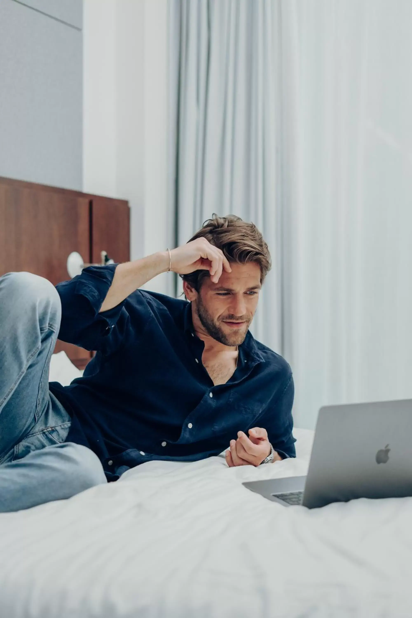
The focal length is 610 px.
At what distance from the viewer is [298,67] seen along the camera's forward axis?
2.91 m

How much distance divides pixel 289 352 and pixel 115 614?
2.19 m

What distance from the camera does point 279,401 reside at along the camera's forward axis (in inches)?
70.7

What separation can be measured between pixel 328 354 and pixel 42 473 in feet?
6.06

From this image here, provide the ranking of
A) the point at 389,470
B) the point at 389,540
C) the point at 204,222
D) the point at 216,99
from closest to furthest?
the point at 389,540 → the point at 389,470 → the point at 204,222 → the point at 216,99

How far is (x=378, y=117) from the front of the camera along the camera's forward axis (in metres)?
2.63

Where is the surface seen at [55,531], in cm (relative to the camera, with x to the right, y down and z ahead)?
(-24, 35, 97)

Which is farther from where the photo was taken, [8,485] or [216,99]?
[216,99]

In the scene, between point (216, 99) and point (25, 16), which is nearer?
point (25, 16)

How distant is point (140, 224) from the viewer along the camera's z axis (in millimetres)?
3248

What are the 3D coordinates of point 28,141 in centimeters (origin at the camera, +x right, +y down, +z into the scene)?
(-79, -75, 273)

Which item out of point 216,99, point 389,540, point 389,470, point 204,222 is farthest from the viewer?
point 216,99

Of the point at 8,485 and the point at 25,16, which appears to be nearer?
the point at 8,485

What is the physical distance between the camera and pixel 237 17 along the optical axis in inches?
121

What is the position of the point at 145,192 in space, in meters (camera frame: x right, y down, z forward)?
(-0.32, -0.62, 3.26)

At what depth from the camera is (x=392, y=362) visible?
2.62m

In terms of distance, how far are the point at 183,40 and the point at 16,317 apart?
2.48 meters

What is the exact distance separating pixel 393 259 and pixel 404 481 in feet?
5.55

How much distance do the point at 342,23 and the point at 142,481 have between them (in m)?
2.32

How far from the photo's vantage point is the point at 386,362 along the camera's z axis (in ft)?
8.64

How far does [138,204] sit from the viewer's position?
10.7 ft

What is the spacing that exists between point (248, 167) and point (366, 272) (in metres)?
0.84

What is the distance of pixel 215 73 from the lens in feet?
10.4
